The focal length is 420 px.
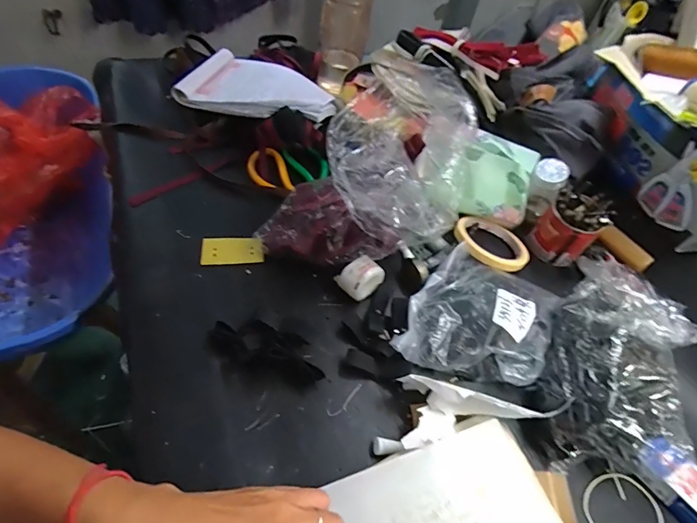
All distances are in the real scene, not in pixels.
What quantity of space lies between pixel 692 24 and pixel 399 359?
56.6cm

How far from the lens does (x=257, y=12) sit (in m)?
1.463

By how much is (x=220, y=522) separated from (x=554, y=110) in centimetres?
55.2

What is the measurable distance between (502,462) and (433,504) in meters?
0.073

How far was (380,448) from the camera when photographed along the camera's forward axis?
0.367m

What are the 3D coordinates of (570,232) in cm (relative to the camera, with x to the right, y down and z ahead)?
(26.1, -3.4, 49.5)

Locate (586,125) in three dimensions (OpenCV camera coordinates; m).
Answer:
(0.287, -0.164, 0.507)

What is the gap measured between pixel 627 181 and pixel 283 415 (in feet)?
1.590

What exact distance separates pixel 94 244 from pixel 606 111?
2.659 ft

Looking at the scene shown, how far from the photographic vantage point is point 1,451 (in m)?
0.268

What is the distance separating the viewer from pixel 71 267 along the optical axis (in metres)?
0.732

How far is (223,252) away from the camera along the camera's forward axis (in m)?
0.479

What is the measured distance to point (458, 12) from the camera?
29.70 inches

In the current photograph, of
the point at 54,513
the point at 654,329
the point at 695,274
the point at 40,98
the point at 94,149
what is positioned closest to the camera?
the point at 54,513

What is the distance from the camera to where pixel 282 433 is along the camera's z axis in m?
0.373

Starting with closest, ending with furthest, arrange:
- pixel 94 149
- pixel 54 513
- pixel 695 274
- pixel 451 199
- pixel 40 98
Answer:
pixel 54 513, pixel 451 199, pixel 695 274, pixel 94 149, pixel 40 98

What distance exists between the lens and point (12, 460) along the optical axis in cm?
26.3

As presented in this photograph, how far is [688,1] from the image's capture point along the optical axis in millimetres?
529

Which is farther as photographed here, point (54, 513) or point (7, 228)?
point (7, 228)

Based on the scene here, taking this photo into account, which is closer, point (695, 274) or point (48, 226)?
point (695, 274)

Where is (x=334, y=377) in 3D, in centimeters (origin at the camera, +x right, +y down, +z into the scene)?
(-1.3, 11.4, 41.3)

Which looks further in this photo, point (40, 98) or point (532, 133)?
point (40, 98)

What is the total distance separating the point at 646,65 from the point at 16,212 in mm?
1017
